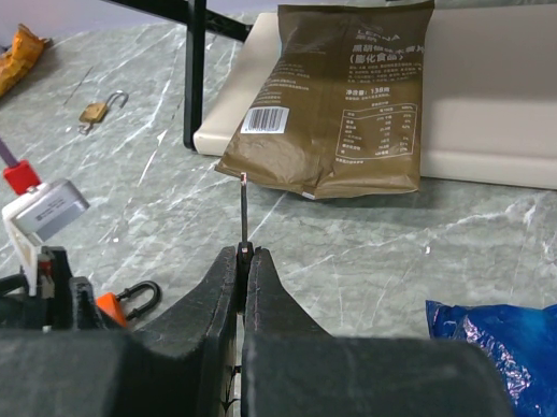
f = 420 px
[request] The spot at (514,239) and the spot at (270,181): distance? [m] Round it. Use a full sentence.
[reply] A string stretched from the spot at (514,239) to the spot at (270,181) would measure 0.22 m.
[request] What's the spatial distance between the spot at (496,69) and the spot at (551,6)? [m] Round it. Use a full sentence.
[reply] Going straight from the spot at (496,69) to the spot at (551,6) covers 0.12 m.
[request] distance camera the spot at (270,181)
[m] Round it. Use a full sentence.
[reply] The camera is separated from the spot at (270,181) by 0.41 m.
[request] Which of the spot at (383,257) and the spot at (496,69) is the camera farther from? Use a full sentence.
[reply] Of the spot at (383,257) and the spot at (496,69), the more remote from the camera is the spot at (496,69).
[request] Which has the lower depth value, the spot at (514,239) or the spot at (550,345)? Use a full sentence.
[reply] From the camera's viewpoint, the closer of the spot at (514,239) and the spot at (550,345) is the spot at (550,345).
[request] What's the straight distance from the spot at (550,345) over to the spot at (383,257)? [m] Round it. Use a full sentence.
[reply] A string stretched from the spot at (550,345) to the spot at (383,257) would measure 0.14 m.
